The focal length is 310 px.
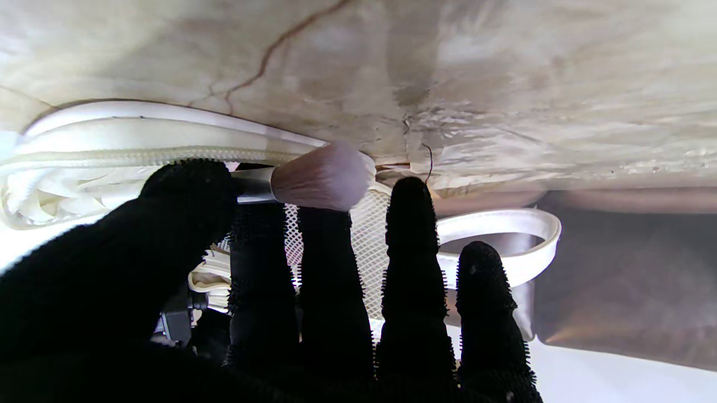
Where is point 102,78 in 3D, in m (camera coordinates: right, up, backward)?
(-0.052, 0.028, -0.063)

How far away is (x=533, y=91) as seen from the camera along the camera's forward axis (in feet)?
0.230

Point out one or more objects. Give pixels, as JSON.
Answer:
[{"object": "white mesh pocket", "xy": [366, 240]}, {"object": "pale pink tuft", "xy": [322, 178]}]

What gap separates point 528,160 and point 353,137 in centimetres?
9.9

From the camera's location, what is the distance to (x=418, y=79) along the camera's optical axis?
0.064 metres

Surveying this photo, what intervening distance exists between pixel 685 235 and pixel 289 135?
0.518 meters

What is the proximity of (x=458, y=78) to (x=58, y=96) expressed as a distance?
0.305ft

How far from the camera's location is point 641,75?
6.1 centimetres

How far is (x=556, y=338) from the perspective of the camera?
42.7cm

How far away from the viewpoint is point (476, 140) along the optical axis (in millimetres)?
116

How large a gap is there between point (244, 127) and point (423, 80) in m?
0.055

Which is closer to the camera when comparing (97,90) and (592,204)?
(97,90)

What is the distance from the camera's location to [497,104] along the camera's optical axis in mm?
79

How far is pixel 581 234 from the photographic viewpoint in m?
0.431

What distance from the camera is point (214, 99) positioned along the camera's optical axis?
0.247ft

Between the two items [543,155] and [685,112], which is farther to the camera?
[543,155]

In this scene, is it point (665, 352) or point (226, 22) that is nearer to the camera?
point (226, 22)

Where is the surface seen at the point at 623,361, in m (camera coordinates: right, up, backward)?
(0.350, -0.192, -0.386)
